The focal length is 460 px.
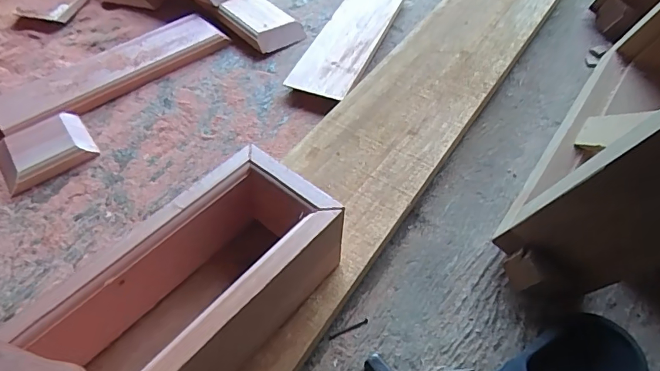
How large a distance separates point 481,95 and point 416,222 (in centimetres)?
25.7

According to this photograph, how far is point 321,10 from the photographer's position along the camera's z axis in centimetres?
97.6

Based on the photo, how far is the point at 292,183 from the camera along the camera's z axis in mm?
492

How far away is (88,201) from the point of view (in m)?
0.65

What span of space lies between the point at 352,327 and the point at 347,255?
8.4cm

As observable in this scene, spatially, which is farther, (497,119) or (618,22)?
(618,22)

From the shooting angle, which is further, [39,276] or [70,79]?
[70,79]

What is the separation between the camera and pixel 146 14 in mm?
965

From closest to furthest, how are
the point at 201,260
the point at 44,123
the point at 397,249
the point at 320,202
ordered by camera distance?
the point at 320,202 < the point at 201,260 < the point at 397,249 < the point at 44,123

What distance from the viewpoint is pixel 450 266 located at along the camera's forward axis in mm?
601

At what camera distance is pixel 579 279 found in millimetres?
515

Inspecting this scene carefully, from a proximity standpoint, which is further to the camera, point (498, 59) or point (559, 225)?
point (498, 59)

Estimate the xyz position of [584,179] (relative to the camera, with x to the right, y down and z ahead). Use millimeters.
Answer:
(244, -6, 451)

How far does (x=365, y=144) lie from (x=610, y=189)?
33.4 cm

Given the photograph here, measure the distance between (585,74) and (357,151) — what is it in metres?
0.48

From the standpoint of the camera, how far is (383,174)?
0.65m

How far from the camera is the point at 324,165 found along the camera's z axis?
2.158ft

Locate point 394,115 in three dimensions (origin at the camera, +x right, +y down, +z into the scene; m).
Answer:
(0.102, -0.111, 0.726)

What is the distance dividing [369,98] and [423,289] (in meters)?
0.32

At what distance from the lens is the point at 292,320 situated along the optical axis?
1.692 ft

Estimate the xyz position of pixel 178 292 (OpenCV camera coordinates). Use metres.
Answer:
(-0.176, 0.123, 0.528)

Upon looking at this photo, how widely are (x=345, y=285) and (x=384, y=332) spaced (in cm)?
7.3

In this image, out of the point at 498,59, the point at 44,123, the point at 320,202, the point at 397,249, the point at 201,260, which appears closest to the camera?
the point at 320,202
